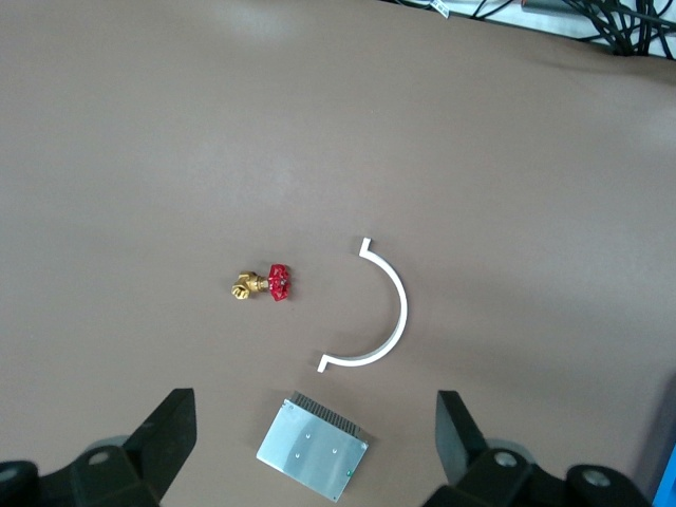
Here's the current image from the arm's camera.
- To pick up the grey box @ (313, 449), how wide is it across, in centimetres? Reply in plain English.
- The real-world width of the grey box @ (313, 449) is close to 13 centimetres.
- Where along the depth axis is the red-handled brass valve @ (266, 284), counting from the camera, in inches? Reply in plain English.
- The distance from the camera to the red-handled brass valve @ (266, 284) is 23 inches.
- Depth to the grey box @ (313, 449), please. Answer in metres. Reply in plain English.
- The camera sees the grey box @ (313, 449) at a depth of 0.56 metres.
